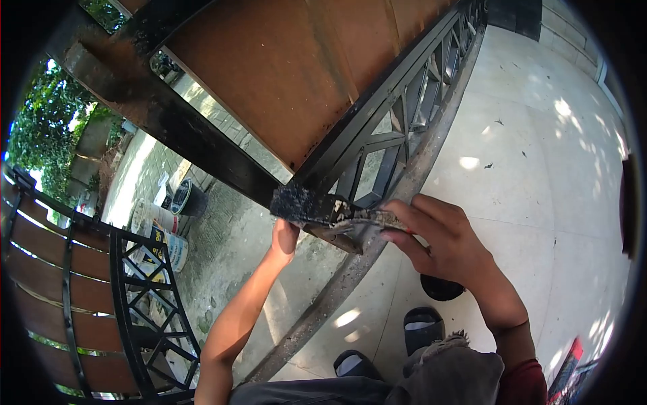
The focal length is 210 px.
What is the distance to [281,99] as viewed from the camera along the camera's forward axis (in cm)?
20.3

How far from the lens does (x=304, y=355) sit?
0.55m

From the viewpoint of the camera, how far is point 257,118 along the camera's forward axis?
0.20 metres

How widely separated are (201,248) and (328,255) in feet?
3.00

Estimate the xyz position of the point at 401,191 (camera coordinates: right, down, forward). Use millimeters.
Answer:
(285, -58, 690)

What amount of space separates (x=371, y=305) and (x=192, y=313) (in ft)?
3.51

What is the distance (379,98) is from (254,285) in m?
0.38

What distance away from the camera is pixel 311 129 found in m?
0.27

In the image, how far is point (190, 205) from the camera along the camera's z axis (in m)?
1.19

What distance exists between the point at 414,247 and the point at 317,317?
1.926 feet

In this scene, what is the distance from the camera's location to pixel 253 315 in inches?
12.81

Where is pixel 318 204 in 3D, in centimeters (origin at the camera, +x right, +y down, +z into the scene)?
(-0.2, -0.3, 21.9)

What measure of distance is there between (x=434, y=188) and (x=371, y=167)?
25.3 cm

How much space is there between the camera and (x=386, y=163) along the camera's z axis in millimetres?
521

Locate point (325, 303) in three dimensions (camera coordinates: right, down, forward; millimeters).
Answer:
(19, 331, 661)

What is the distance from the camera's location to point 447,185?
0.57 m

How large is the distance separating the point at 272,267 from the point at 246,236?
0.68 meters

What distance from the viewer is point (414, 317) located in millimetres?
469
